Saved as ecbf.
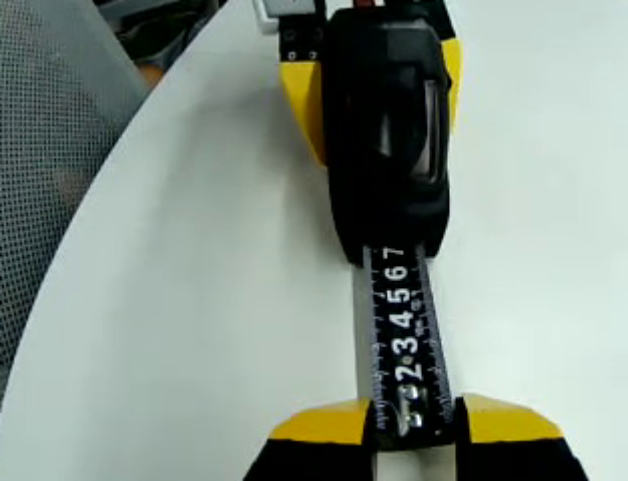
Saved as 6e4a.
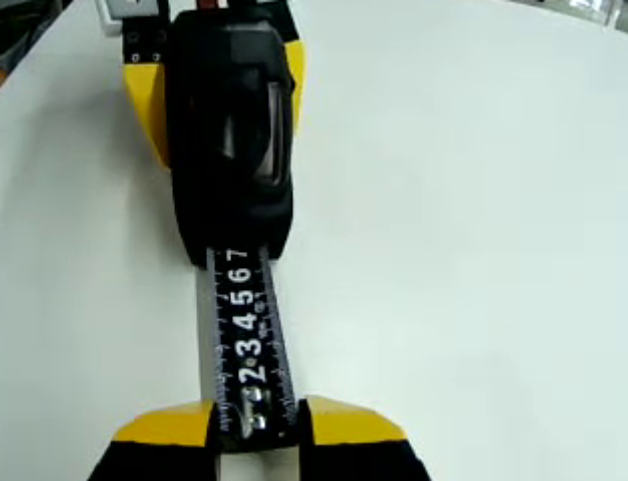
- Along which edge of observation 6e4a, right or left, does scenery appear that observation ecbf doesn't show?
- Right
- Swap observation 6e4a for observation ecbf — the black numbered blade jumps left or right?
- Right
